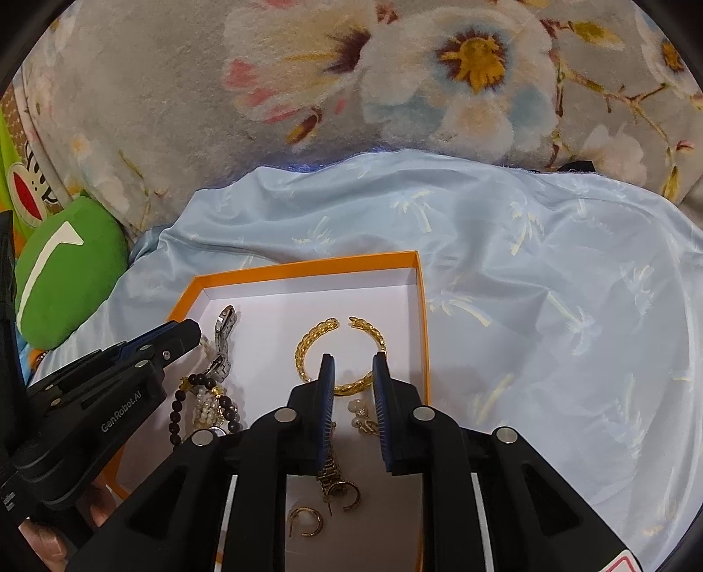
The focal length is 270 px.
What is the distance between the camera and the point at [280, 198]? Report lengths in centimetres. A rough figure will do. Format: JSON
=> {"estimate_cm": 26}
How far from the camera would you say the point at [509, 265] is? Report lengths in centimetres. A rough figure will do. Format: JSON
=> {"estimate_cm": 17}
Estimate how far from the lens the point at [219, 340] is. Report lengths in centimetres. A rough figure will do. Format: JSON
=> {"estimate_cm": 20}
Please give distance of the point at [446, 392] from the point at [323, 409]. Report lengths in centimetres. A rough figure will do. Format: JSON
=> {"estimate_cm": 8}
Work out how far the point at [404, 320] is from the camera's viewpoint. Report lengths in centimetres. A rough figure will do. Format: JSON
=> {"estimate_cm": 18}
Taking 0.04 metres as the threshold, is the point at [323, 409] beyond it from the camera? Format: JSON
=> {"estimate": true}
